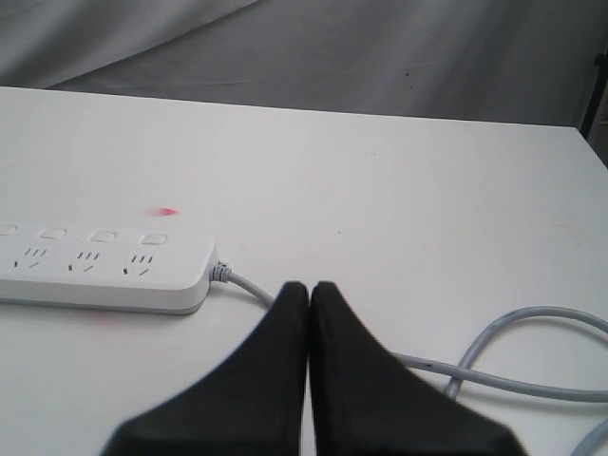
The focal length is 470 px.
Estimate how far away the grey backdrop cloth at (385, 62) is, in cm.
114.6
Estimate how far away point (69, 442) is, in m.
0.273
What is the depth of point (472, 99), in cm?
119.4
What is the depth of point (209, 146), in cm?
58.8
